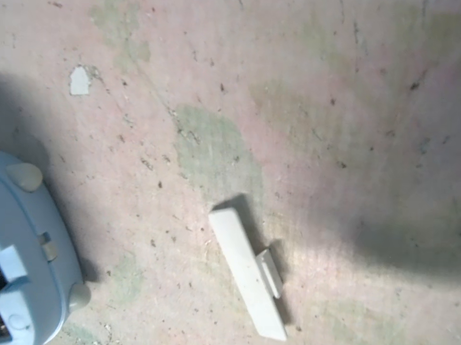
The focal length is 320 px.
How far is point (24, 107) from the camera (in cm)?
14.3
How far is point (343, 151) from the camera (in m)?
0.11
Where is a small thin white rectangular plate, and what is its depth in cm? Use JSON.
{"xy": [247, 269], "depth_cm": 13.1}
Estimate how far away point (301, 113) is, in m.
0.11
